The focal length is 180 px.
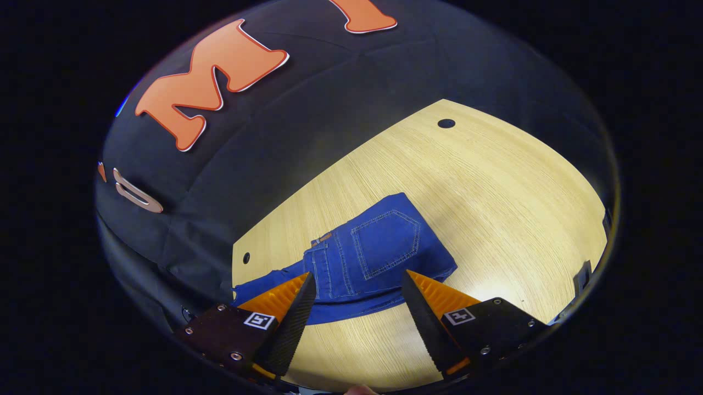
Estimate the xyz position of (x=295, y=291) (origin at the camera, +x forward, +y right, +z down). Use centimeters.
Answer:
(10.9, -4.3, 7.5)

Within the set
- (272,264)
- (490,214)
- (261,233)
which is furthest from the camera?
(261,233)

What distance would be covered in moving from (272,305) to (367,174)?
42.5 cm

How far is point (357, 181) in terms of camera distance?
470mm

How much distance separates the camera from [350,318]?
270mm

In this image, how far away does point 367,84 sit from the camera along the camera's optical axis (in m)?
0.367

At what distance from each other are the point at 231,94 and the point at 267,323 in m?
0.439

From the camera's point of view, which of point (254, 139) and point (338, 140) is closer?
point (254, 139)

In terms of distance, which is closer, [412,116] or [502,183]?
[502,183]

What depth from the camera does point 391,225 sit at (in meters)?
0.318

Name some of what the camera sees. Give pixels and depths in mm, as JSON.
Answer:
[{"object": "back pocket", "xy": [387, 241], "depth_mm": 302}, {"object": "wooden table", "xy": [494, 192], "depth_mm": 261}, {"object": "jeans", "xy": [373, 258], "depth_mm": 292}]

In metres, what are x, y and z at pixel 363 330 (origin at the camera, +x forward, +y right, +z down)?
(0.245, 0.019, 0.274)

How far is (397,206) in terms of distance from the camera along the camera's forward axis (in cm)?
33.8

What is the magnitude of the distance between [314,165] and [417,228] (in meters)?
0.393

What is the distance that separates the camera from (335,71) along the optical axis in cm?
30.5

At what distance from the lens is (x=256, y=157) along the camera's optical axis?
0.415 m

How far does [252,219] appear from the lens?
611 millimetres

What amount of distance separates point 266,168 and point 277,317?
48.1 centimetres
